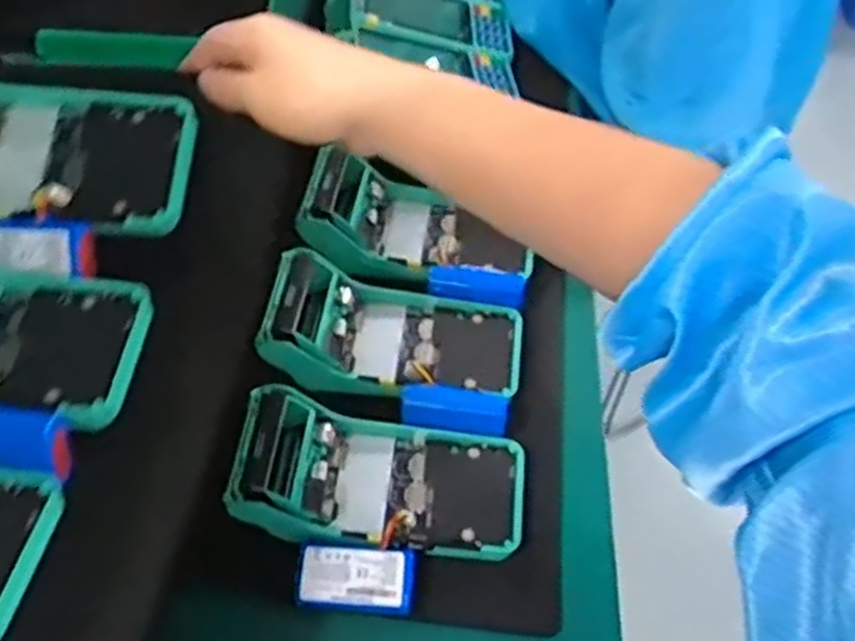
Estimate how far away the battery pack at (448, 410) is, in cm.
51.1
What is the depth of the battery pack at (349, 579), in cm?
45.4
